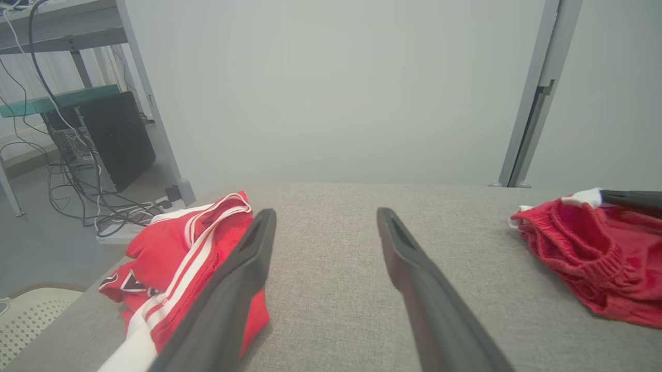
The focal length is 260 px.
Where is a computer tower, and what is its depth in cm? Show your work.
Pixel: (104, 118)
Edges: (85, 101), (120, 191)
Size in pixels = sqrt((120 - 85)^2 + (191 - 101)^2) = 97 px
Real size: about 43.8 cm
Distance = focal length * real size / size in pixels = 260 * 43.8 / 97 = 117.4 cm
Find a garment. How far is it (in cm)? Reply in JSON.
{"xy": [593, 241], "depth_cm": 20.6}
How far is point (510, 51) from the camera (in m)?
0.531
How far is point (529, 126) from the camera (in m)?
0.605
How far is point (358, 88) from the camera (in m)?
0.607
